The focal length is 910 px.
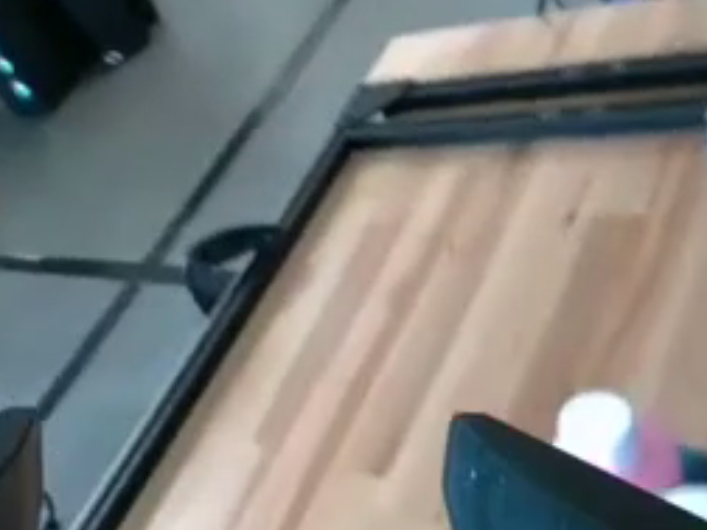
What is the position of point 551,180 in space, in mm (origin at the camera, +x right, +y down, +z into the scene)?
(146, -64, 752)

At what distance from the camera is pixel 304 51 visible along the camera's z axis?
119.48 inches

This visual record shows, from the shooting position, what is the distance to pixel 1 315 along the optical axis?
2578mm

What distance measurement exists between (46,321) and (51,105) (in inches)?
55.72

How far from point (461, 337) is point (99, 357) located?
173.8cm

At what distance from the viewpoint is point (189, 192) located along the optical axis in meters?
2.68

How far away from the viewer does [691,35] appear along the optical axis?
31.99 inches

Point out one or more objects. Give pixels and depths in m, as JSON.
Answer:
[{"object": "bottle tops", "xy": [601, 436], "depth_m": 0.370}]

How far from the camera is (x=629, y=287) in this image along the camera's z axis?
645mm

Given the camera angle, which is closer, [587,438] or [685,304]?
[587,438]

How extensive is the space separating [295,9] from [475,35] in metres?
2.48

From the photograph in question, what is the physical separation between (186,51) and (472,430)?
3510 millimetres

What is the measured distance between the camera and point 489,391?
2.039 ft

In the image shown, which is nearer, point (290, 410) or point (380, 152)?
point (290, 410)

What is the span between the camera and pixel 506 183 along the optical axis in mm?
769

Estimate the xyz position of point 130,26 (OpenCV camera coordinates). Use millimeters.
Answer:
(-905, -973, 3637)

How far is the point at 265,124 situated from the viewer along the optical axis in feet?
9.19

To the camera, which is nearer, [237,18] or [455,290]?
[455,290]
